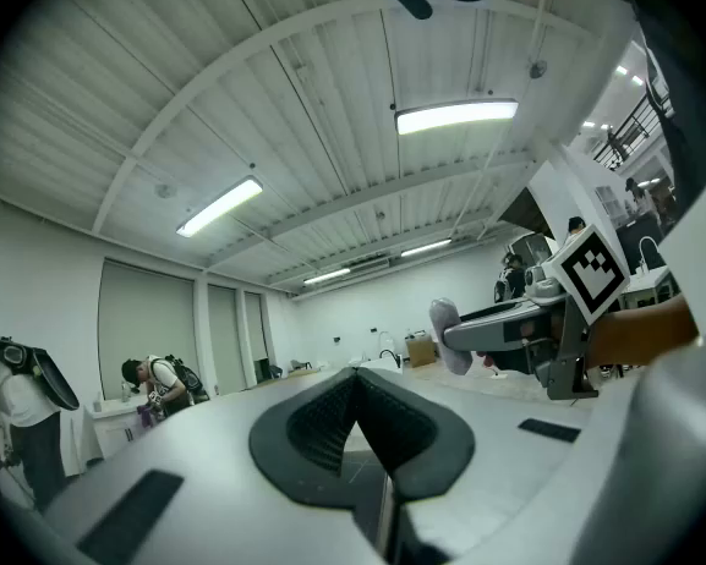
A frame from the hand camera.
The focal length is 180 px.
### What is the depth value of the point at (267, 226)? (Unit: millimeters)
2539 millimeters

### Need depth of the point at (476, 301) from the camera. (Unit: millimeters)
4345 millimeters

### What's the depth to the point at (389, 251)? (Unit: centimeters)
452.9 centimeters

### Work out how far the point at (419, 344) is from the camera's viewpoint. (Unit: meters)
4.334 meters

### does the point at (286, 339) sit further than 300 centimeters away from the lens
yes

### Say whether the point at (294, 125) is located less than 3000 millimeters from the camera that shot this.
yes

